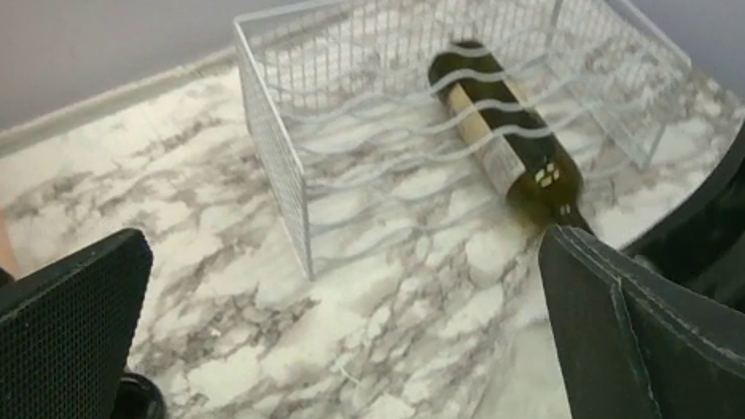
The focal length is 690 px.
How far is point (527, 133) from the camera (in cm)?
64.1
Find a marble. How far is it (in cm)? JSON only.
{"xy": [335, 365], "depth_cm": 56.5}
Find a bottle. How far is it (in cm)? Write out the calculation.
Position in the image: (532, 171)
Opposite edges: (483, 167), (544, 121)
Span in pixels = sqrt((544 - 483)**2 + (167 - 121)**2) = 76 px
Physical span ~ 7.2 cm
Depth = focal length * physical span / span in pixels = 690 * 7.2 / 76 = 65.4 cm
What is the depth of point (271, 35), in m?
0.849
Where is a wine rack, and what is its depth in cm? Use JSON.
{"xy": [363, 153], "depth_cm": 72.7}
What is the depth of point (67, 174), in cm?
69.6
